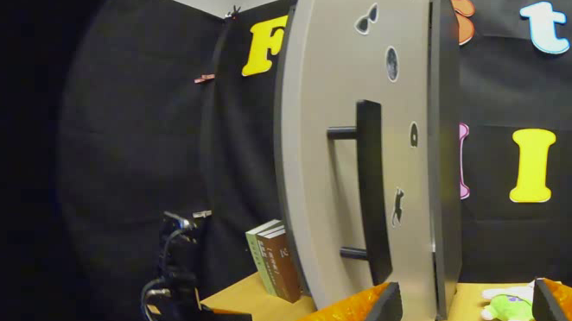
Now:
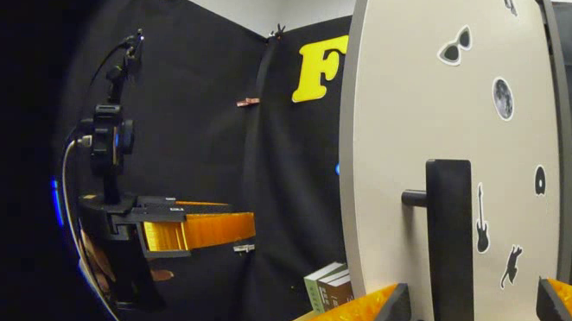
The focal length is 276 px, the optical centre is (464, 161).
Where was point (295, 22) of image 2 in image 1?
[251, 2]
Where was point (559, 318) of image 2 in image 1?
on the gripper
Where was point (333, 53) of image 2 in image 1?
[279, 30]
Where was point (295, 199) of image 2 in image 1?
[245, 166]
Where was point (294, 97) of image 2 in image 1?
[244, 72]
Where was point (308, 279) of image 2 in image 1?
[249, 233]
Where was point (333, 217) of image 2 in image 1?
[275, 180]
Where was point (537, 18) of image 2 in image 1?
out of view
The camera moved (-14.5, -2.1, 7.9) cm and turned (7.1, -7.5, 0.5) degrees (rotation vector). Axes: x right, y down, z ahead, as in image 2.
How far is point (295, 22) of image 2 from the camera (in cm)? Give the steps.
In image 1: (251, 2)
Lens distortion: too large to triangulate
Estimated depth: about 111.2 cm
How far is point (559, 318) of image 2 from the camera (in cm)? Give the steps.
In image 1: it moves with the camera, so can't triangulate
Estimated depth: about 10.0 cm
